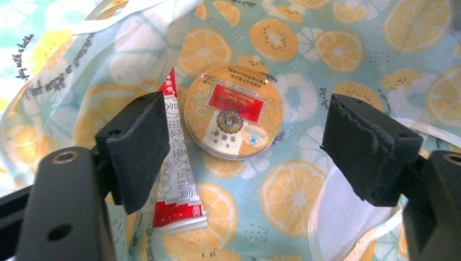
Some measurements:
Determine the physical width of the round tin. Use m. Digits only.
0.069
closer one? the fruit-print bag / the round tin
round tin
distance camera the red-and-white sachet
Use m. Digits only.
0.149
